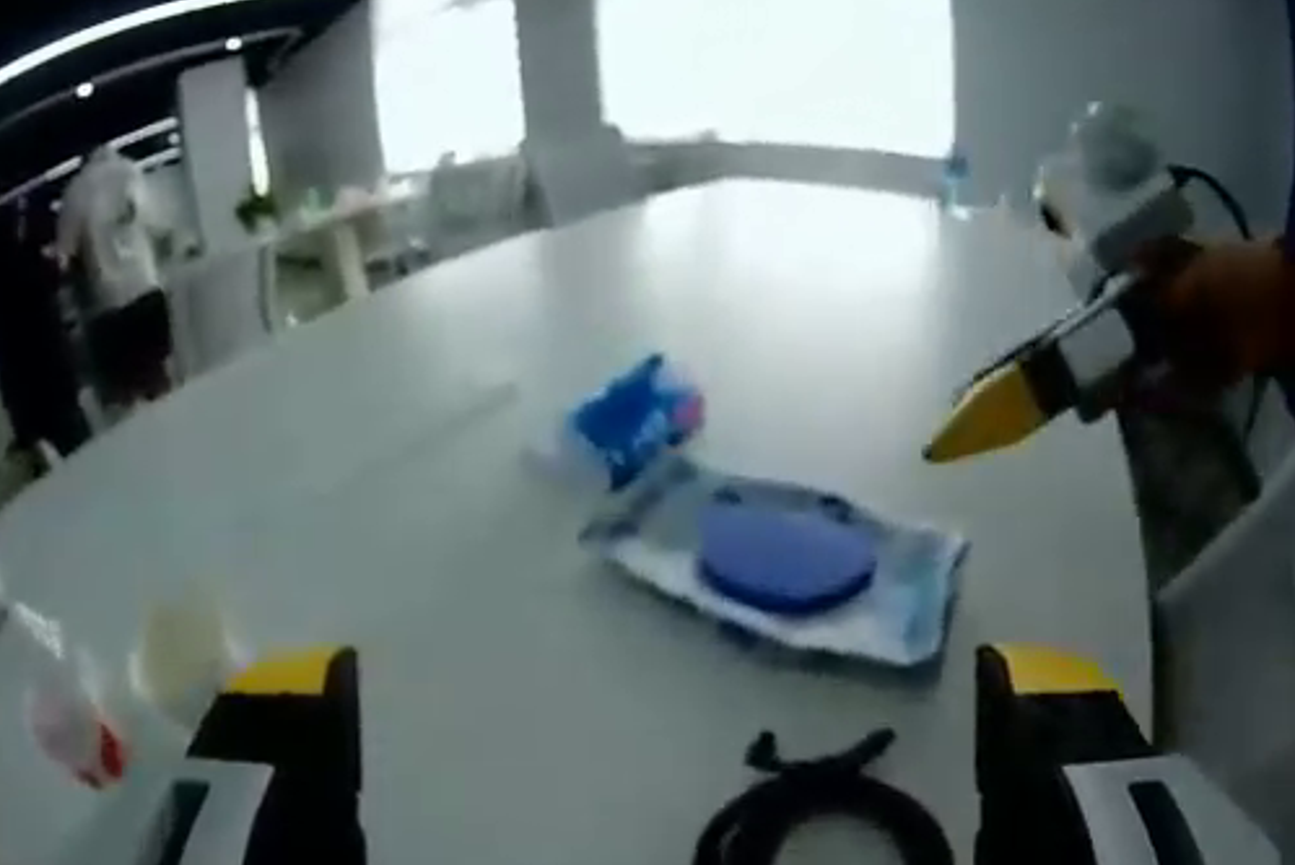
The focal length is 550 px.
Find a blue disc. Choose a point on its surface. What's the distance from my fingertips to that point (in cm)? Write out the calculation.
Where the fingertips would meet: at (652, 632), depth ≈ 12.4 cm
Blue disc: at (787, 562), depth ≈ 29.7 cm
Ahead = object depth − fingertip depth = 29.7 − 12.4 = 17.3 cm
Right of the fingertips ≈ 7.2 cm
Down from the fingertips ≈ 2.9 cm
Straight-line distance = √(ahead² + right² + down²) = √(17.3² + 7.2² + 2.9²) = 19.0 cm
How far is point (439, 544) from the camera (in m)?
0.343
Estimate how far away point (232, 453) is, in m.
0.461
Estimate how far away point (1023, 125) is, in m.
1.540
